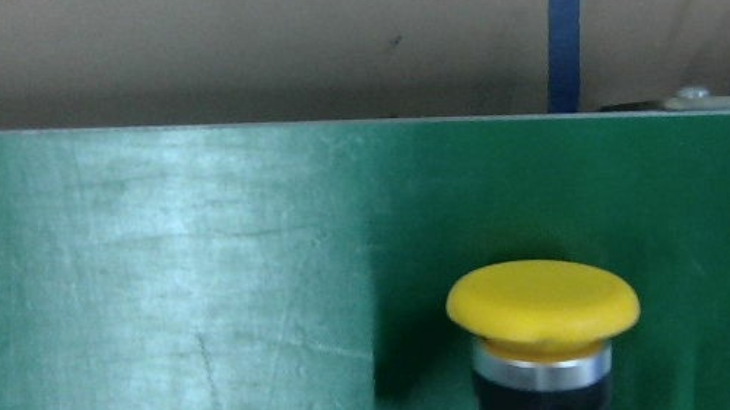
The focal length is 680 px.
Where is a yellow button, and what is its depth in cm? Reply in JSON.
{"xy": [536, 310], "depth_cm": 14.0}
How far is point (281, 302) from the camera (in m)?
0.168
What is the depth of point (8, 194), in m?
0.168
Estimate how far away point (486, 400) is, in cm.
14.6
